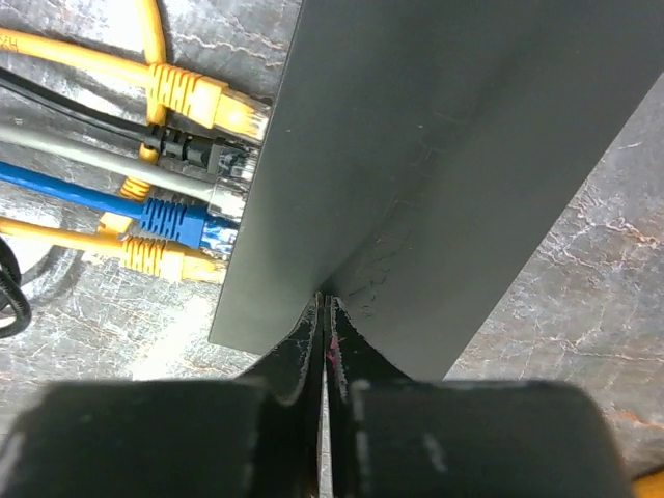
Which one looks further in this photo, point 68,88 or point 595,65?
point 68,88

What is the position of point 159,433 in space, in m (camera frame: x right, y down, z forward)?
(-0.013, 0.014, 0.031)

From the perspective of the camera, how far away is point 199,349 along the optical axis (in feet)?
0.650

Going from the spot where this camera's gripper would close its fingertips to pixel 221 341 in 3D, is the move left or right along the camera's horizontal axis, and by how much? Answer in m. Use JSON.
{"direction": "left", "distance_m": 0.041}

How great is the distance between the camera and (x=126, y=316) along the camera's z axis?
0.187 meters

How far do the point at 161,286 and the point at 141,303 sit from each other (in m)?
0.014

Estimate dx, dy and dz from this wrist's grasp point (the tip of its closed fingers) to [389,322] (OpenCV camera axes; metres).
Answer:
(0.025, 0.007, 0.007)

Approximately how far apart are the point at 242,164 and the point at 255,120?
0.049 feet

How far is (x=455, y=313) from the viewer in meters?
0.155

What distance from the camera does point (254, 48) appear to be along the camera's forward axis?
0.428 ft

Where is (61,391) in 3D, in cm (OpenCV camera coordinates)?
(-2.3, 1.2, 3.4)

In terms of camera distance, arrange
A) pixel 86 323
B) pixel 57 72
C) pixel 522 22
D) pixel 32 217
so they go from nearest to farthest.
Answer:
1. pixel 522 22
2. pixel 57 72
3. pixel 32 217
4. pixel 86 323

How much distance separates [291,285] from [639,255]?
5.88 inches

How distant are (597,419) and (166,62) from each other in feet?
0.479

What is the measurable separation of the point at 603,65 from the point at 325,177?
0.083 meters

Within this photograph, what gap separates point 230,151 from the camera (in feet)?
0.430

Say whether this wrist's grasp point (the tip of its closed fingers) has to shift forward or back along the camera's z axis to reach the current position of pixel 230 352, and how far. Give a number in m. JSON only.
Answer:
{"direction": "forward", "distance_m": 0.050}

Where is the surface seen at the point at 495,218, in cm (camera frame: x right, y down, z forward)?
(5.5, -1.0, 13.4)

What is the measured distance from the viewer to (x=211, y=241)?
14.7 cm

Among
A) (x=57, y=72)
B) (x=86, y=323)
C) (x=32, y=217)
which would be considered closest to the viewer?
(x=57, y=72)

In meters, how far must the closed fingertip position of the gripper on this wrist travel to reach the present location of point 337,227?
0.031

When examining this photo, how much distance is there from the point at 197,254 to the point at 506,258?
0.112 m

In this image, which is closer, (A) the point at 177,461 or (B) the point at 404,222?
(A) the point at 177,461

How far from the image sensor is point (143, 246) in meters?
0.146

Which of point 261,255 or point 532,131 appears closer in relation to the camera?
point 532,131

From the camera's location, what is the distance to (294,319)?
0.512ft

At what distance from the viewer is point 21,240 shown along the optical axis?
165mm
